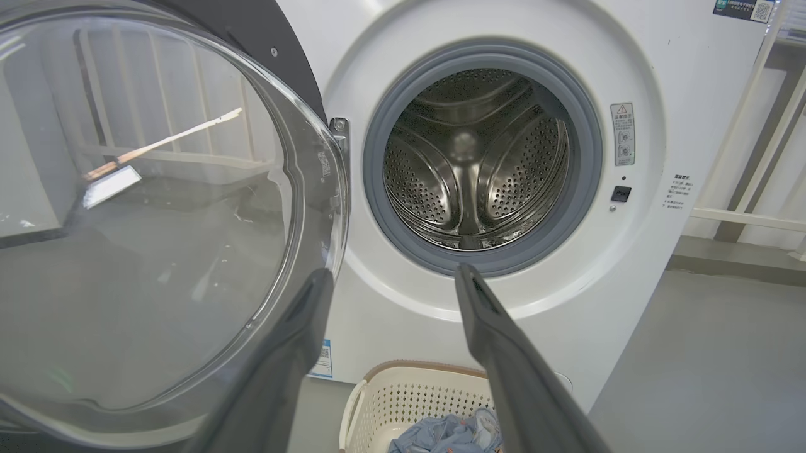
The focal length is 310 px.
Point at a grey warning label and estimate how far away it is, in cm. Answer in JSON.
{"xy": [619, 109], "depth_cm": 37.5}
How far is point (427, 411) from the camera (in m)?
0.550
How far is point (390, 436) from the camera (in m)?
0.534
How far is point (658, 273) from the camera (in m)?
0.435
